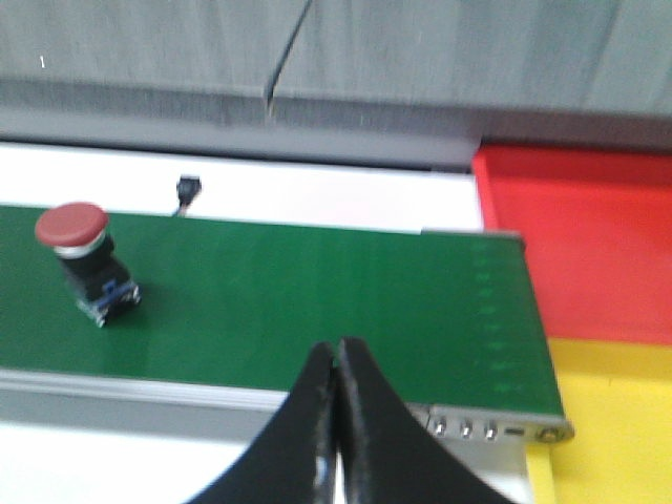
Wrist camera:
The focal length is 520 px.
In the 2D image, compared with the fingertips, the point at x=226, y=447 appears lower.
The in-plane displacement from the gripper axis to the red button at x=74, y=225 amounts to 15.0 cm to the left and 2.4 cm down.
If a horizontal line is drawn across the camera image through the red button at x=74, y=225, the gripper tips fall below it.
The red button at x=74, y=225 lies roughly 23.5 cm from the fingertips.
